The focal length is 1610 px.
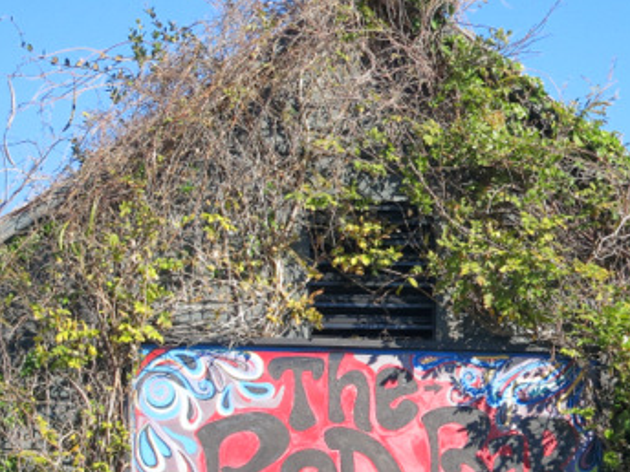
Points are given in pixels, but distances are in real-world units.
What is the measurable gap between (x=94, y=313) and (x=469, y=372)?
2755 millimetres

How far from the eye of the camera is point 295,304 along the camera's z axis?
38.5 feet

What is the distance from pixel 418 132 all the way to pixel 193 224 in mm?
1877

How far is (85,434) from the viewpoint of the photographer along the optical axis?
11190 mm

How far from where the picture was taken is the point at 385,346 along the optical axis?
11706 mm

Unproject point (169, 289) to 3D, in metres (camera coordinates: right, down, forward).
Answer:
(-1.05, 0.39, 11.66)

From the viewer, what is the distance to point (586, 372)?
11672 millimetres

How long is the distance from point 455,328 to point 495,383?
0.51 m

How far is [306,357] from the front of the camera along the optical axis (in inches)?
457

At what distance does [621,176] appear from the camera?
12.1 meters

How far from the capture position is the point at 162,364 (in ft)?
37.7

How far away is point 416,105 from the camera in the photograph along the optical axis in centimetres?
1260

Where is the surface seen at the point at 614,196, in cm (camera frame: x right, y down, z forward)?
(225, -30, 1205)

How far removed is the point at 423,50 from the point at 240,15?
4.80ft

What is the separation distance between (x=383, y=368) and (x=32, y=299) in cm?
257

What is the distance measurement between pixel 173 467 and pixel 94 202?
79.2 inches

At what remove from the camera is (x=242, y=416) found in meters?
11.4

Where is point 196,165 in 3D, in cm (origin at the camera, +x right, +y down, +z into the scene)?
(-88, -52, 1205)
